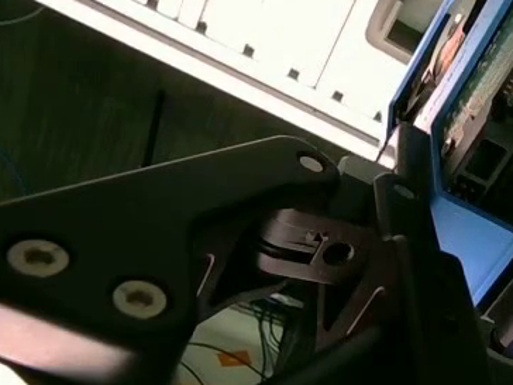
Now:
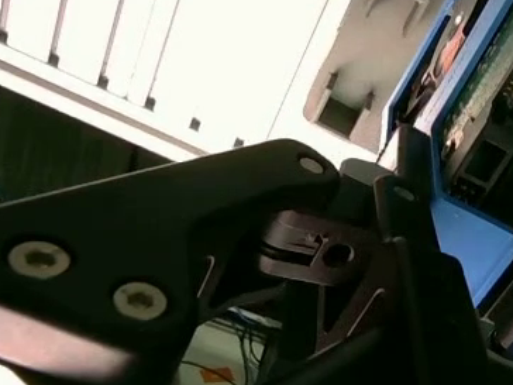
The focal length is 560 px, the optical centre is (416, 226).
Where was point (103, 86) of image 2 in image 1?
[152, 6]
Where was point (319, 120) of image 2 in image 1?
[387, 38]
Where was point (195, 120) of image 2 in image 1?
[248, 47]
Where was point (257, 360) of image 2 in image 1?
[277, 342]
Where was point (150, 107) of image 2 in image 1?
[201, 31]
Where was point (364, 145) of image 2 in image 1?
hidden
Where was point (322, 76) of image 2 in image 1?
out of view
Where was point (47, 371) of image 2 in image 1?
on the gripper
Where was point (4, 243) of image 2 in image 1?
on the gripper
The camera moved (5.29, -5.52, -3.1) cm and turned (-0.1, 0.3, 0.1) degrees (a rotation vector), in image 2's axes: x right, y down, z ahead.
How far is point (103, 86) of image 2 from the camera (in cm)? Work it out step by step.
Match in image 1: (152, 6)
Lens distortion: small
With the camera's turn undone = (152, 6) rotated by (0.1, -0.3, -0.1) degrees = (148, 5)
Shift in y = 5 - 86 = -81 px
Pixels from centre = 5 - 226 = -221 px
Depth = (focal length * move down - pixels from centre * move ahead) / shift = (560 * (-5.52) - (-221) * (-3.1)) / (-81) = (-3091.2 - 685.1) / (-81) = -3776.3 / (-81) = 46.6 cm
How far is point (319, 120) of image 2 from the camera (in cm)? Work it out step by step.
Match in image 1: (387, 38)
Lens distortion: small
With the camera's turn undone = (387, 38) rotated by (0.1, -0.3, -0.1) degrees = (384, 37)
Shift in y = 37 - 120 = -83 px
Pixels from centre = 37 - 226 = -189 px
Depth = (focal length * move down - pixels from centre * move ahead) / shift = (560 * (-5.52) - (-189) * (-3.1)) / (-83) = (-3091.2 - 585.9) / (-83) = -3677.1 / (-83) = 44.3 cm
